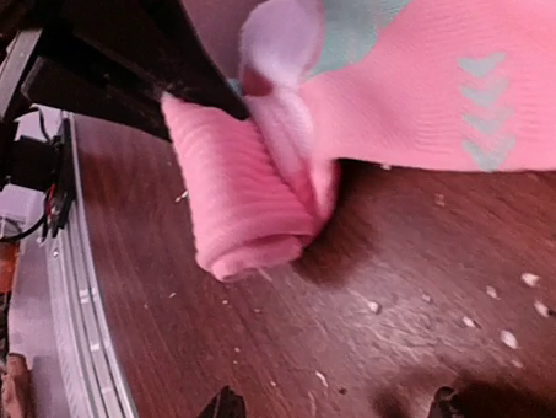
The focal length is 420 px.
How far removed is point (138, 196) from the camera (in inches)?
10.52

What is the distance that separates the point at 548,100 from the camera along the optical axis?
0.262ft

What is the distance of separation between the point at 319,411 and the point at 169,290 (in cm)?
11.3

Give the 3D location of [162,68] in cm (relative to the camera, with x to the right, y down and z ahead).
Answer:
(-4.0, -4.7, 13.4)

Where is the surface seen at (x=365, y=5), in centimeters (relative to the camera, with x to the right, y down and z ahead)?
(2.8, -6.8, 12.5)

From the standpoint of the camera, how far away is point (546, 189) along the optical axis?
83 mm

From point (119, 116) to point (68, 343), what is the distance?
290mm

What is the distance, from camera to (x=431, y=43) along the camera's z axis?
106 millimetres

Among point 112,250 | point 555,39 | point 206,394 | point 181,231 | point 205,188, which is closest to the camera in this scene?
point 555,39

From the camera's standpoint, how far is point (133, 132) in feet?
1.00

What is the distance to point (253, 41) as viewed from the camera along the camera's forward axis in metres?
0.16

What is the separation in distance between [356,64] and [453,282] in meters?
0.07

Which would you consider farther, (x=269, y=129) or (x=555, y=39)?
(x=269, y=129)

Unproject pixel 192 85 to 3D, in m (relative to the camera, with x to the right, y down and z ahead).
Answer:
(-0.031, -0.043, 0.141)

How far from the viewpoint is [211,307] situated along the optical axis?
6.97 inches

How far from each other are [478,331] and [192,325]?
0.437 ft

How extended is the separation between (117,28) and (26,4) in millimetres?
36

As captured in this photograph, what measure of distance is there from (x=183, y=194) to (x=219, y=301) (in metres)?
0.07

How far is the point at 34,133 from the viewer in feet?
1.91

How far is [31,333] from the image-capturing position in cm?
51.5

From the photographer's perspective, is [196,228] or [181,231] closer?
[196,228]

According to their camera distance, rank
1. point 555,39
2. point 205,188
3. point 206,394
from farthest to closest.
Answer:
point 206,394 > point 205,188 > point 555,39

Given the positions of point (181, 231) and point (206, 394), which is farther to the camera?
point (181, 231)
